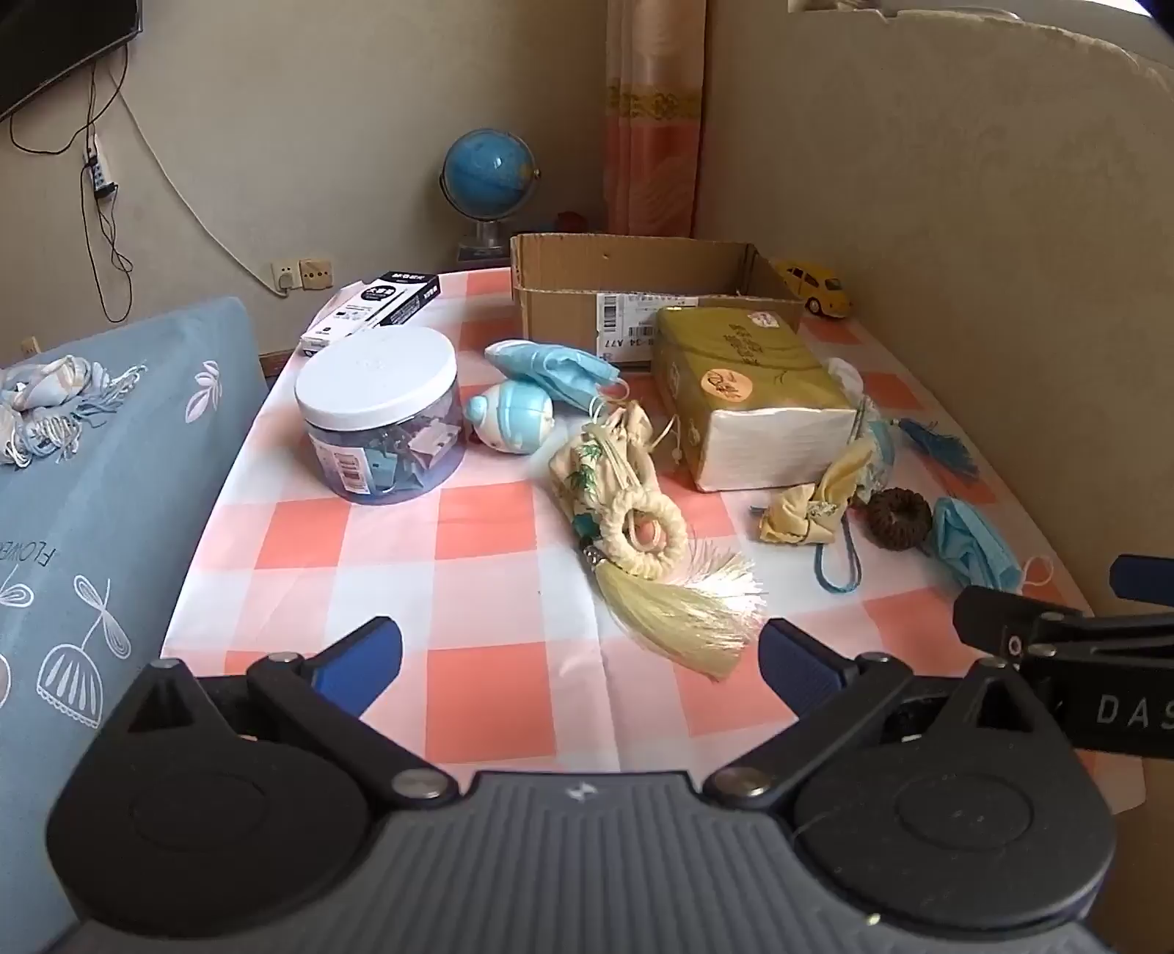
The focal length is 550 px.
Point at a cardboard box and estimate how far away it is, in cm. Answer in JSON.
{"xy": [609, 306], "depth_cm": 37.7}
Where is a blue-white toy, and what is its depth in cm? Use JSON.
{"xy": [511, 419], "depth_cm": 31.7}
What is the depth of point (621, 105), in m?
0.804
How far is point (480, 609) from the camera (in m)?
0.261
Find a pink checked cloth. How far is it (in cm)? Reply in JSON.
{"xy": [519, 671], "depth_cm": 23.5}
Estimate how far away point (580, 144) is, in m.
1.159
